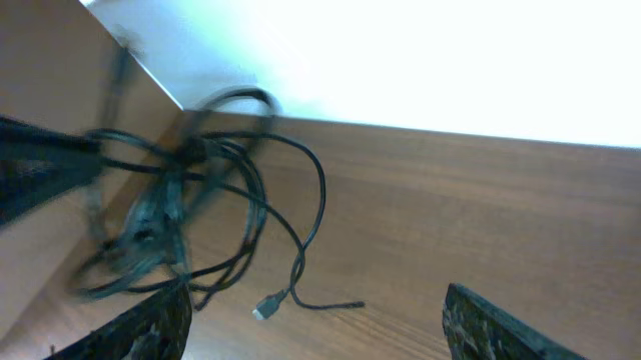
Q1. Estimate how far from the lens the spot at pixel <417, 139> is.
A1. I'd say 68.3 centimeters.

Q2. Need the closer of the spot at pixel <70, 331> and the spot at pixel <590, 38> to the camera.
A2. Should be the spot at pixel <590, 38>.

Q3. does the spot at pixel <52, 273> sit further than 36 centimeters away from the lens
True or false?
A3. True.

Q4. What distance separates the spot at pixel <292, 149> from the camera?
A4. It's roughly 79.4 centimeters from the lens.

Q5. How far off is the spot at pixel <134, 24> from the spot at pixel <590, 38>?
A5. Roughly 91.6 centimeters.

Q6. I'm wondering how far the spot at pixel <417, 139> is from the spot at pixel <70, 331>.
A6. My estimate is 85.9 centimeters.

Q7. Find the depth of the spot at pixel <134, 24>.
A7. Maybe 80.0 centimeters.

